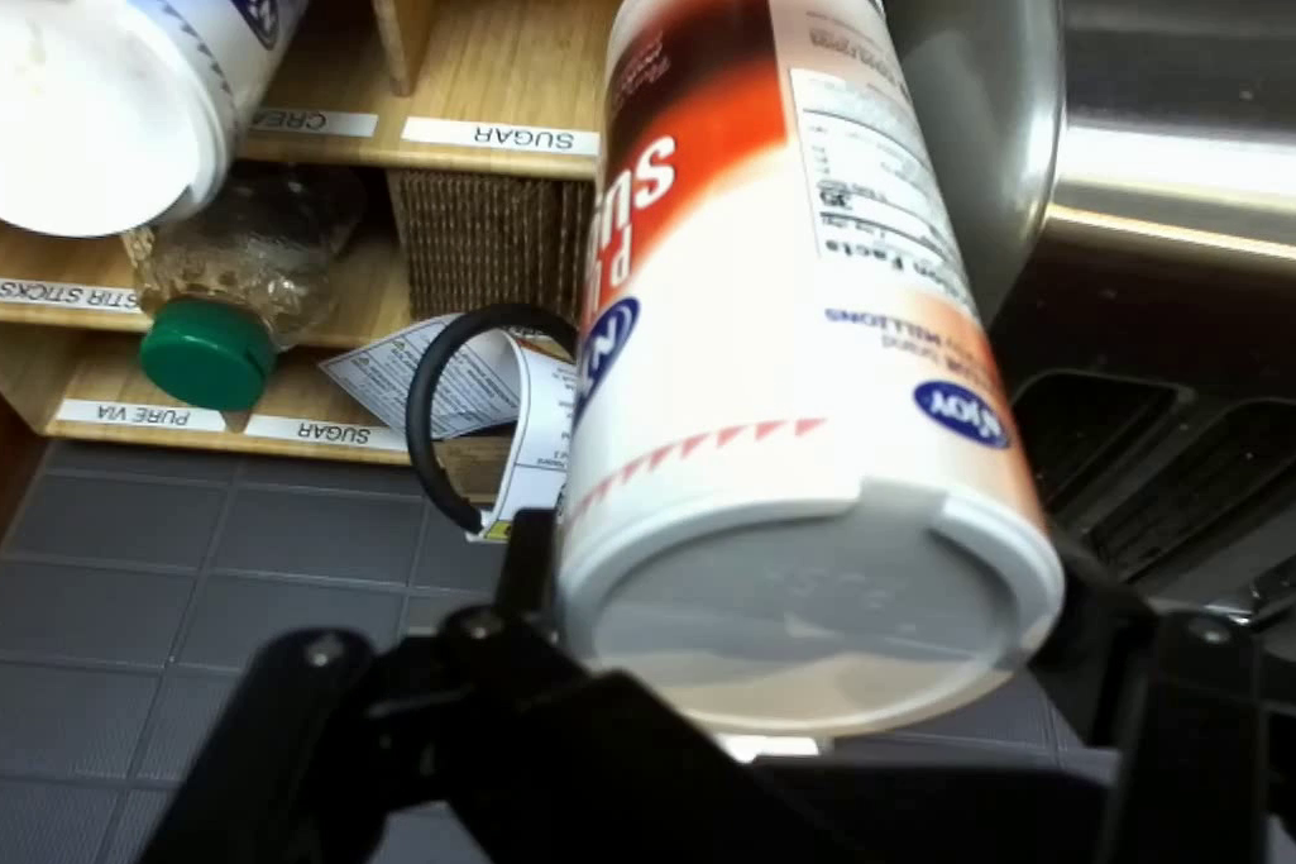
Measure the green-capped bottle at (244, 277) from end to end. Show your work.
Physical size ≈ 8.8 cm
Edges: (244, 168), (244, 410)
Apparent size = 410 − 168 = 242 px
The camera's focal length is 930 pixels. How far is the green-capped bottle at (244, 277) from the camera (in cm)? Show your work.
Distance = focal length × physical size / apparent size = 930 × 8.8 / 242 = 33.8 cm
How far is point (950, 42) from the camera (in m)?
0.24
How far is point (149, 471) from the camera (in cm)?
46.3
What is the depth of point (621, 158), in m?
0.18
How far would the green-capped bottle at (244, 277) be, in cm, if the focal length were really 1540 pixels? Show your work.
Distance = focal length × physical size / apparent size = 1540 × 8.8 / 242 = 56.0 cm
